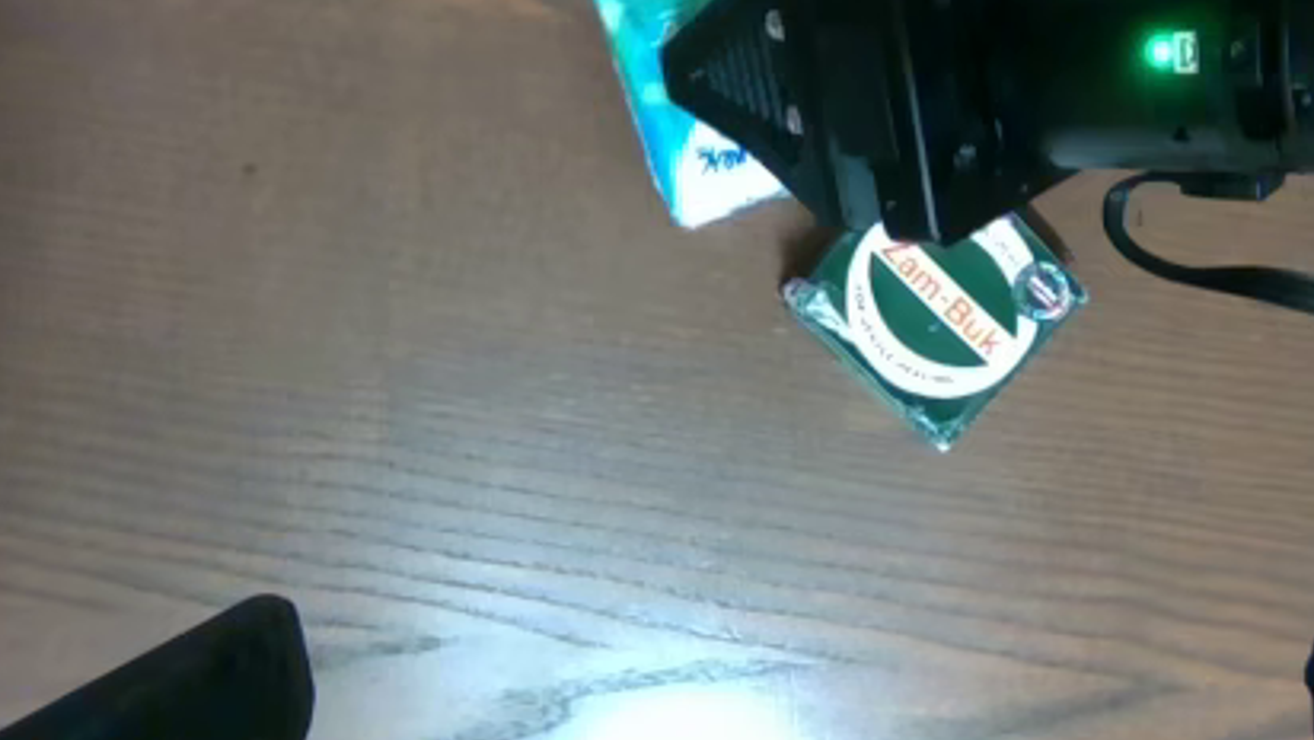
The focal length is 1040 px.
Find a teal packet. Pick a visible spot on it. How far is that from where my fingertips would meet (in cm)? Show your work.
Where the fingertips would meet: pixel (797, 659), depth: about 9.5 cm
Teal packet: pixel (936, 317), depth: about 29.0 cm
Ahead = object depth - fingertip depth = 29.0 - 9.5 = 19.5 cm
Right of the fingertips: about 3.7 cm
Down from the fingertips: about -2.7 cm
Distance = sqrt(ahead^2 + right^2 + down^2) = sqrt(19.5^2 + 3.7^2 + (-2.7)^2) = 20.0 cm
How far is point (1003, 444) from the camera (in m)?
0.32
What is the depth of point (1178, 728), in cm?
32.5
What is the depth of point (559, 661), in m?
0.30
